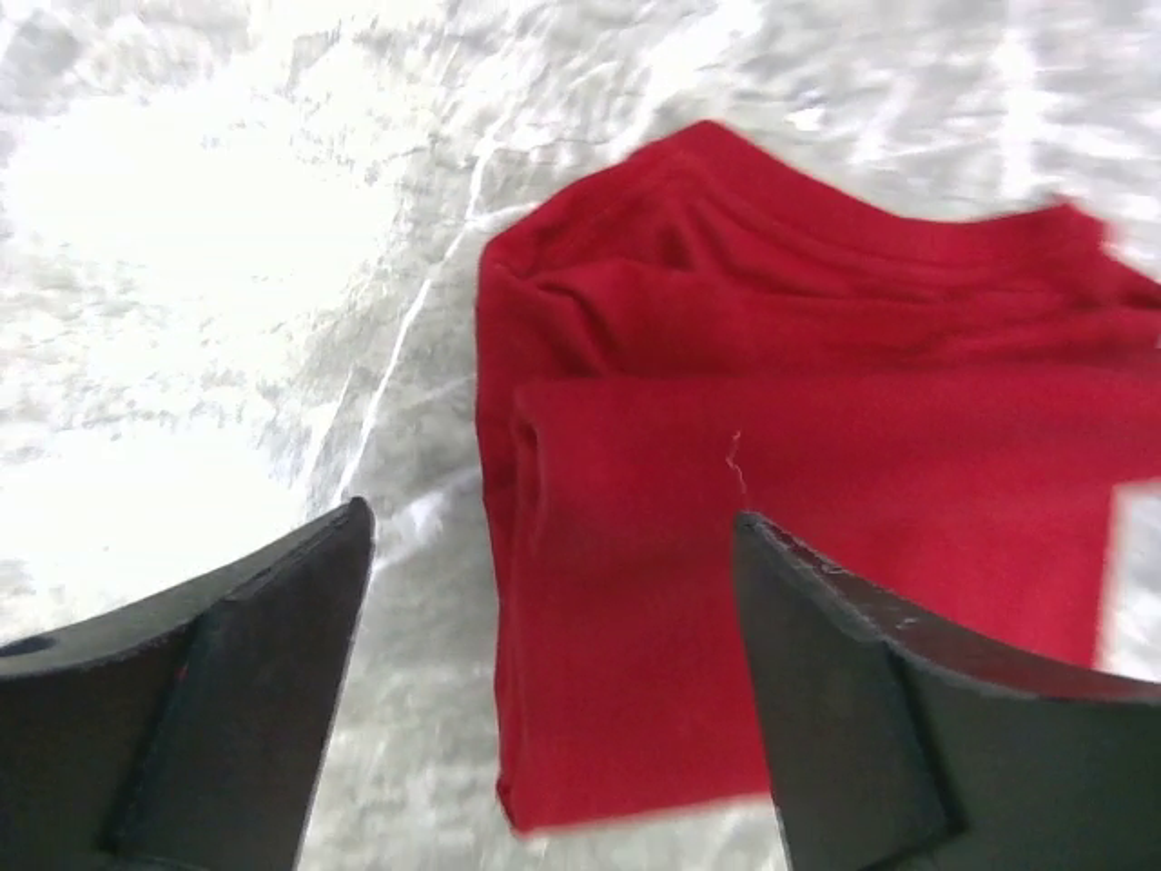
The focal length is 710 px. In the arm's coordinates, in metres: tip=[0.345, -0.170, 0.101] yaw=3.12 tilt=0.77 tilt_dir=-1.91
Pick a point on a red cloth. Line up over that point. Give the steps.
Red cloth: pixel (715, 336)
Where the gripper would land: (487, 454)
Offset right in the image ≈ 0.075 m
Offset up in the image ≈ 0.039 m
Image right, in the arm's axes = (cos(yaw), sin(yaw)) = (cos(3.12), sin(3.12)) = (-1.000, 0.022)
Image up, in the arm's axes = (-sin(yaw), cos(yaw)) = (-0.022, -1.000)
Move = offset right × image right + offset up × image up = 0.075 × (-1.000, 0.022) + 0.039 × (-0.022, -1.000) = (-0.076, -0.037) m
Goal = tip + move = (0.345, -0.170) + (-0.076, -0.037) = (0.269, -0.207) m
Length of the move = √((-0.076)² + (-0.037)²) = 0.085 m
Lined up before moving (within 0.02 m)? 0.085 ≥ 0.02, so no
